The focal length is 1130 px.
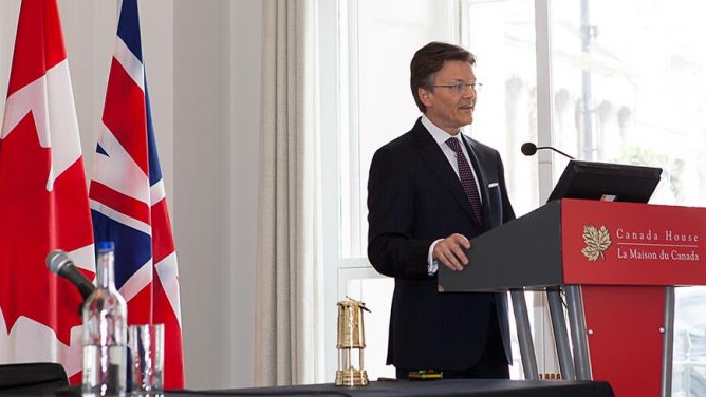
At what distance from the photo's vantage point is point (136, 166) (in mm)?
4294

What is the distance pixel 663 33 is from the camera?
16.8ft

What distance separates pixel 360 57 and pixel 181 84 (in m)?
0.93

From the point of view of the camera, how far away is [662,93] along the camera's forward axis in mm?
5119

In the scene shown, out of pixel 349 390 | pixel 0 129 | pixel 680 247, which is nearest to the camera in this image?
pixel 349 390

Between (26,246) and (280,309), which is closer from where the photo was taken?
(26,246)

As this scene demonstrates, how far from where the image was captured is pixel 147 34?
18.6 ft

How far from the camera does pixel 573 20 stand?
17.5 feet

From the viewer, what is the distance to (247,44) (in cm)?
605

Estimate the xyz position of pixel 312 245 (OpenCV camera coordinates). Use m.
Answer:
(-0.20, 0.23, 5.57)

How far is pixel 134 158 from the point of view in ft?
14.1

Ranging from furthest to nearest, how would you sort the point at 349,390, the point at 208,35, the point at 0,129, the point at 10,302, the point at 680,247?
the point at 208,35 > the point at 0,129 > the point at 10,302 > the point at 680,247 > the point at 349,390

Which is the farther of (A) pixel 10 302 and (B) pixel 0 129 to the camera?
(B) pixel 0 129

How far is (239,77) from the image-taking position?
239 inches

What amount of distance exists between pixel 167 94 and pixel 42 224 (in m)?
1.83

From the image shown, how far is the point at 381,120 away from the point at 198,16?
110 cm

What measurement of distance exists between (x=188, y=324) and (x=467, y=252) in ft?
9.80

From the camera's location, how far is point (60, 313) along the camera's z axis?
4.04 m

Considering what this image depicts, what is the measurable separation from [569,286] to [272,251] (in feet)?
9.68

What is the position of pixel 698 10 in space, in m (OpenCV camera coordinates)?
(1.54, -0.84, 5.04)

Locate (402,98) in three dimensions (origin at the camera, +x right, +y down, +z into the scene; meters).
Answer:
(0.25, -0.52, 5.83)

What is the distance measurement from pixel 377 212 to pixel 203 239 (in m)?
2.60

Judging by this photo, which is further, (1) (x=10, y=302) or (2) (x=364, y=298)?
(2) (x=364, y=298)
